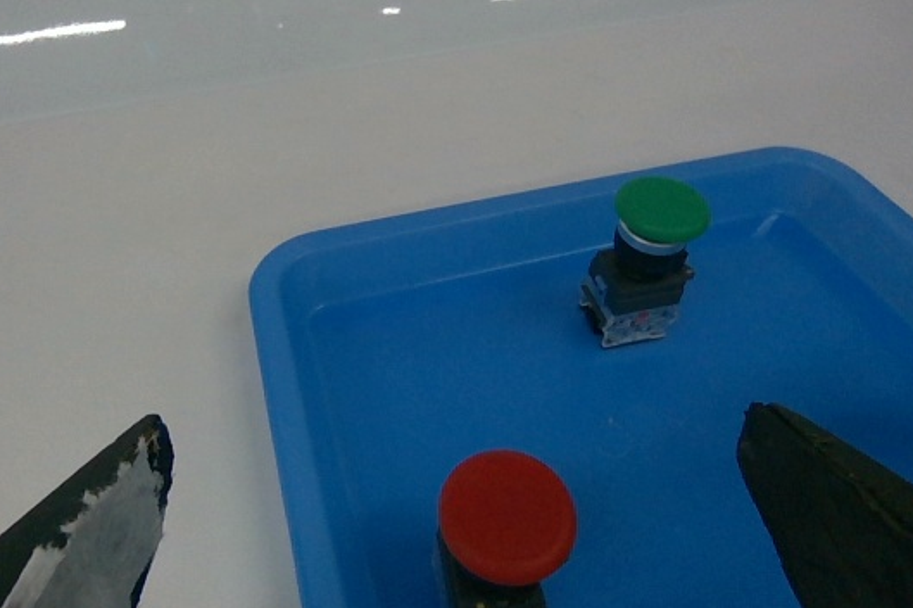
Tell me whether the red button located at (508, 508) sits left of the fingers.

no

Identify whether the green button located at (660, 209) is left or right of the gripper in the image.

From what I can see, right.

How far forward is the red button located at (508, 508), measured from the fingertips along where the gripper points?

The red button located at (508, 508) is 5.9 cm ahead.

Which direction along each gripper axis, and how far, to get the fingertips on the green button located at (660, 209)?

The fingertips will meet the green button located at (660, 209) after a gripper-frame move of 9.5 cm to the right, 4.7 cm down and 18.0 cm forward.

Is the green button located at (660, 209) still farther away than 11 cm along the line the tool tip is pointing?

yes

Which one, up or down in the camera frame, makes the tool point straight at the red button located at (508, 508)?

Down, in the camera frame.

